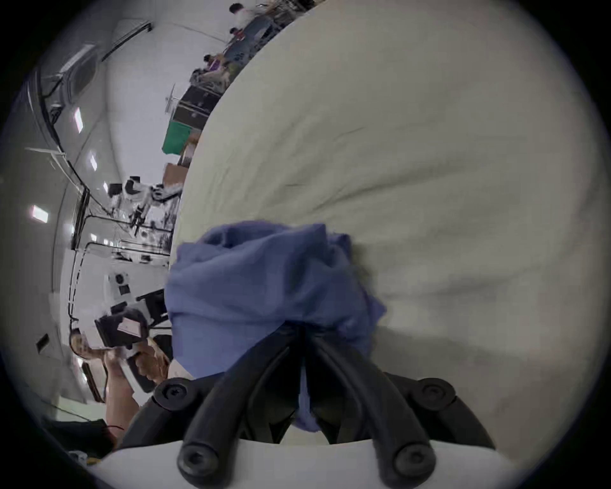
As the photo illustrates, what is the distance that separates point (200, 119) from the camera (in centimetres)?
365.3

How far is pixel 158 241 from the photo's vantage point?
3472 mm

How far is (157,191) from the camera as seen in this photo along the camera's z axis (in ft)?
6.236

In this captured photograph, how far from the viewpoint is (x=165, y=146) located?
6.225 metres

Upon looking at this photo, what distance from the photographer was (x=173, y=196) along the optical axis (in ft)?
7.085

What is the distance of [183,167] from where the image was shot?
212.98 inches

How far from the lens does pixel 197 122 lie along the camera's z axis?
372.1 centimetres
